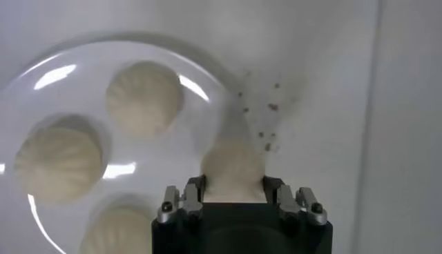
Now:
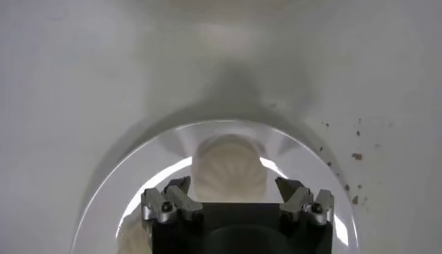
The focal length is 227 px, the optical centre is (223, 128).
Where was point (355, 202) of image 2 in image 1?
[267, 149]
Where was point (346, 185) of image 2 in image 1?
[260, 132]
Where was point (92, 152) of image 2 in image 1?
[11, 63]
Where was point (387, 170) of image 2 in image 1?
[300, 123]
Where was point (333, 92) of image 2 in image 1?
[256, 44]
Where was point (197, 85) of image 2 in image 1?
[126, 18]
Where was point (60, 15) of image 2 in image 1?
out of view
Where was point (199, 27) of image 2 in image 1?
out of view
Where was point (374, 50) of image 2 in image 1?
[298, 14]
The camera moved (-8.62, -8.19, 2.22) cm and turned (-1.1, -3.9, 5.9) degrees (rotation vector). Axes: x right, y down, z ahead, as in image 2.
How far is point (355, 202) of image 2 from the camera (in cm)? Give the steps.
In image 1: (267, 149)
Lens distortion: small
Without the rotation = (267, 149) rotated by (1.1, 3.9, -5.9) degrees = (285, 139)
Parallax in x = 285 − 355 = -70 px
Pixels from centre = 285 − 223 = 62 px
Depth = (focal length × move right − pixels from centre × move ahead) ÷ parallax = (227 × (-8.62) − 62 × 2.22) ÷ (-70) = (-1956.74 − 137.64) ÷ (-70) = -2094.38 ÷ (-70) = 29.9 cm
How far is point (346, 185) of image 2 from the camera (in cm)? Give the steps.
In image 1: (260, 132)
Lens distortion: small
Without the rotation = (260, 132) rotated by (1.1, 3.9, -5.9) degrees = (276, 123)
Parallax in x = 276 − 346 = -70 px
Pixels from centre = 276 − 223 = 53 px
Depth = (focal length × move right − pixels from centre × move ahead) ÷ parallax = (227 × (-8.62) − 53 × 2.22) ÷ (-70) = (-1956.74 − 117.66) ÷ (-70) = -2074.4 ÷ (-70) = 29.6 cm
